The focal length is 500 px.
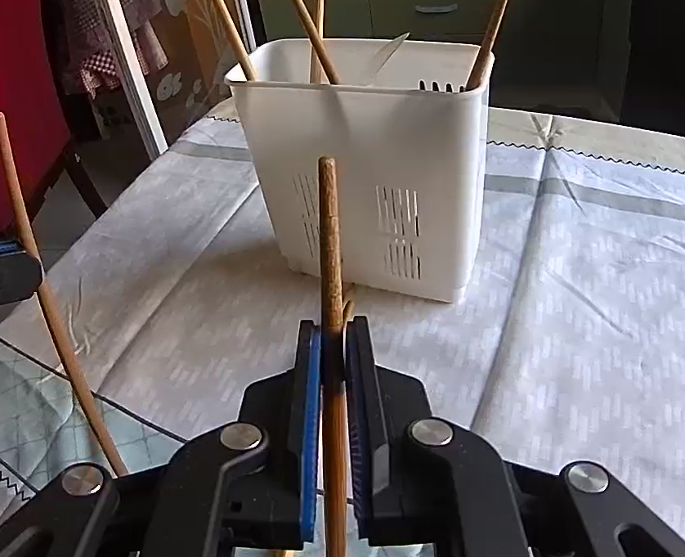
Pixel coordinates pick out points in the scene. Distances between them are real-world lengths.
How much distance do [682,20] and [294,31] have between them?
1315 mm

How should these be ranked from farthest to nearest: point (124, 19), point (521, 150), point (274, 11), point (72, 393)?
point (274, 11), point (124, 19), point (521, 150), point (72, 393)

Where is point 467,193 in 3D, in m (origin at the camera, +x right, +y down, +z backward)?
(0.067, -0.044, -0.260)

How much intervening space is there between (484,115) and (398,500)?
0.214m

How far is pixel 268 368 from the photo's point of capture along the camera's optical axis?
0.319m

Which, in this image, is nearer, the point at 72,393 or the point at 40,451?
the point at 40,451

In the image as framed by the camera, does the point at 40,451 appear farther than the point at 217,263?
No

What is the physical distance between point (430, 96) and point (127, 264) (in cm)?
29.8

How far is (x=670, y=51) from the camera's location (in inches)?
41.04

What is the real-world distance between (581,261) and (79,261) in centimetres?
41.9

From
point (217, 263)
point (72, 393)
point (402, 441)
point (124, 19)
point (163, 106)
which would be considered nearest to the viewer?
point (402, 441)

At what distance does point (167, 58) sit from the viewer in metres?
1.062

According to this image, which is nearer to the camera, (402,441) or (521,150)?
(402,441)

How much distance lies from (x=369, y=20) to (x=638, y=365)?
1659 millimetres

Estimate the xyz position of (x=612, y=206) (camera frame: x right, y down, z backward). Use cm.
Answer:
(22.5, -5.4, -37.3)

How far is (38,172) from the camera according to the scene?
1.104 meters

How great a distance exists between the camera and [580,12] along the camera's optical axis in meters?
1.476

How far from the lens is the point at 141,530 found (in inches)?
2.74

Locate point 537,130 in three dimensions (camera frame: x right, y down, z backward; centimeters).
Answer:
(19.5, -14.2, -45.8)

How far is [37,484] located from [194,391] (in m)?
0.130

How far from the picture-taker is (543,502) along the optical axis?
73 millimetres

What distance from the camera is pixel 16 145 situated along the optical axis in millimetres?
987

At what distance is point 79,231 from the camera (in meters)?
1.620
